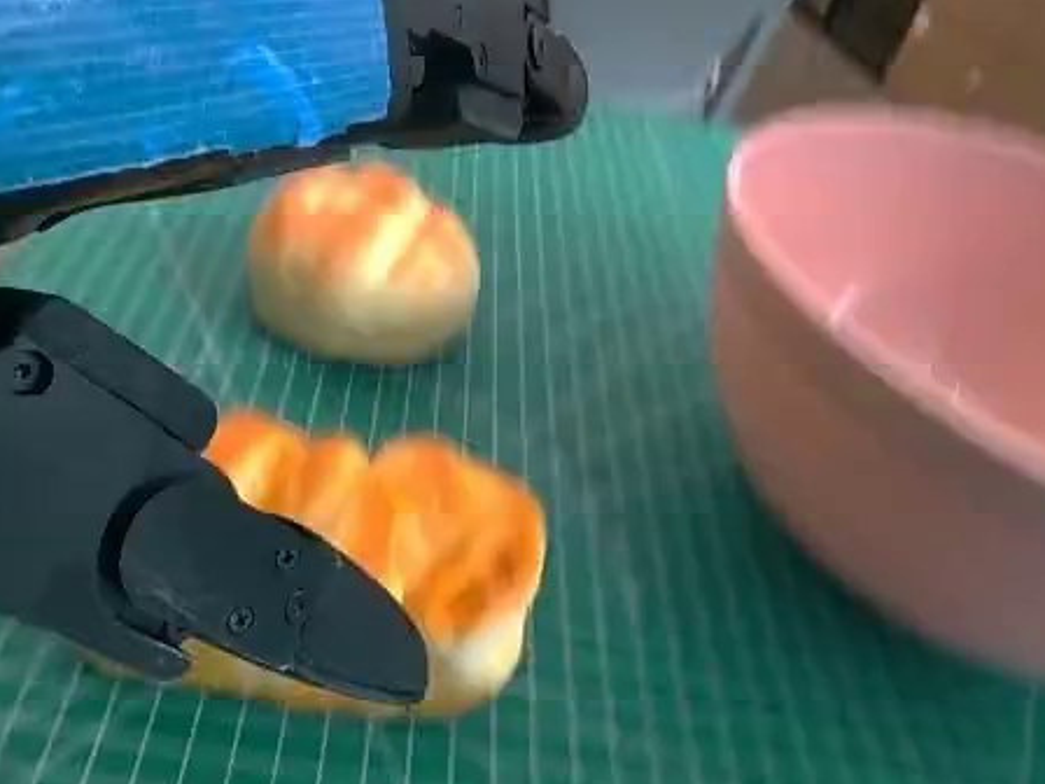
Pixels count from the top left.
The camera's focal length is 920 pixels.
true width of the round bun: 2.9 in
straight-line distance the round bun at x=362, y=267 to the pink bowl at x=941, y=360: 8.7 in
camera depth of the pink bowl: 13.2 in
the round bun range from camera: 11.1 in
